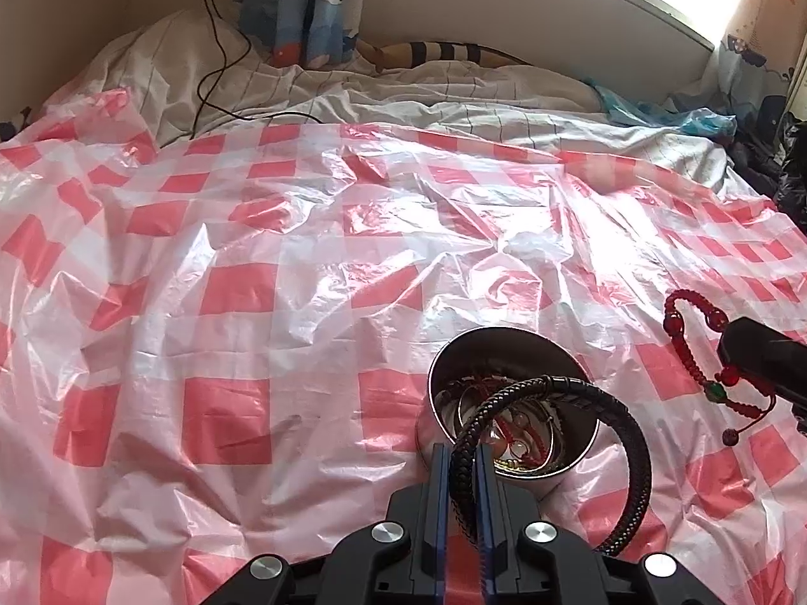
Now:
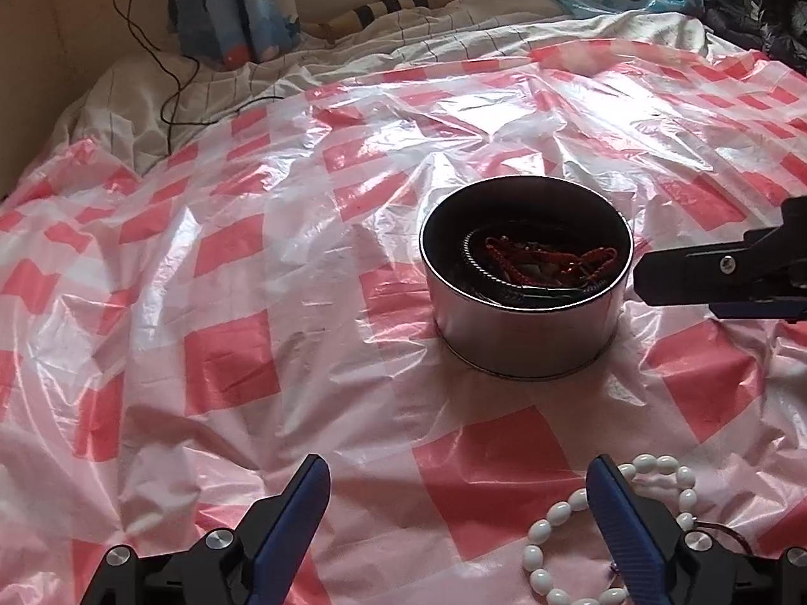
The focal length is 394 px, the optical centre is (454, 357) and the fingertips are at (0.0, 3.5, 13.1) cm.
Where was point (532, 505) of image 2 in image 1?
out of view
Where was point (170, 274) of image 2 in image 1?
[178, 300]
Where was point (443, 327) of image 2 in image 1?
[424, 445]
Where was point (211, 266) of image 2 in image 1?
[219, 309]
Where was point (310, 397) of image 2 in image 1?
[299, 478]
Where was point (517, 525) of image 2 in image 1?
out of view
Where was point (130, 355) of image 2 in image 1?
[128, 376]
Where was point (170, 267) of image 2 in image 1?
[179, 291]
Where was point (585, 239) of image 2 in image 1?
[558, 405]
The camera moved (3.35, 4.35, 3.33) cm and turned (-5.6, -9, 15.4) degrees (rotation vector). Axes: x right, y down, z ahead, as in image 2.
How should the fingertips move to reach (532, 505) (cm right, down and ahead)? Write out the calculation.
In image 1: out of view, so can't triangulate
Depth ≈ 14.0 cm
Right of the camera ≈ 3.0 cm
Down from the camera ≈ 5.7 cm
From the fingertips = (right, down, depth) − fingertips = (3.0, 5.7, 14.0) − (0.0, 3.5, 13.1) = (3.0, 2.2, 0.9) cm
Between the fingers? no
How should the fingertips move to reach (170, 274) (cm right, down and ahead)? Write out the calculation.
In image 1: (178, 300)
Lens distortion: too large to triangulate
Depth ≈ 22.3 cm
Right of the camera ≈ -20.3 cm
Down from the camera ≈ -5.9 cm
From the fingertips = (right, down, depth) − fingertips = (-20.3, -5.9, 22.3) − (0.0, 3.5, 13.1) = (-20.3, -9.4, 9.2) cm
Between the fingers? no
